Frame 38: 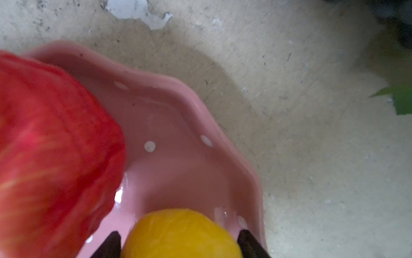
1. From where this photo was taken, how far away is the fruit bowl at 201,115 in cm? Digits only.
9
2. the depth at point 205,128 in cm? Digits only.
9
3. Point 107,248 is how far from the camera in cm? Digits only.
7
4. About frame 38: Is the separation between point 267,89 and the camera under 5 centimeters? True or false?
False.
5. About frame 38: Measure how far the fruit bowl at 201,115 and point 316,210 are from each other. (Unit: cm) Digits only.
11
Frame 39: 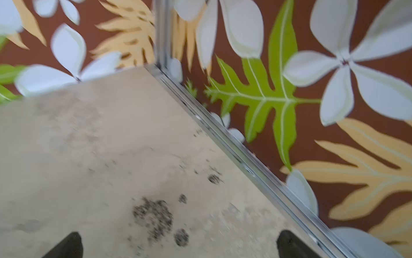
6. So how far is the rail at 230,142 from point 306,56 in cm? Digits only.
19
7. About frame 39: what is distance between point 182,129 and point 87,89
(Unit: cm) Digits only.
23
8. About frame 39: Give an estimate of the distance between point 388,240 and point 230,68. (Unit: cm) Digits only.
32
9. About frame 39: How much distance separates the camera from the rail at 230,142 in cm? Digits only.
40
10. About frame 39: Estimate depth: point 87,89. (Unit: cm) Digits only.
39
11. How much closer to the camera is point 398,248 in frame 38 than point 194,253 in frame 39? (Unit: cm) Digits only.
8
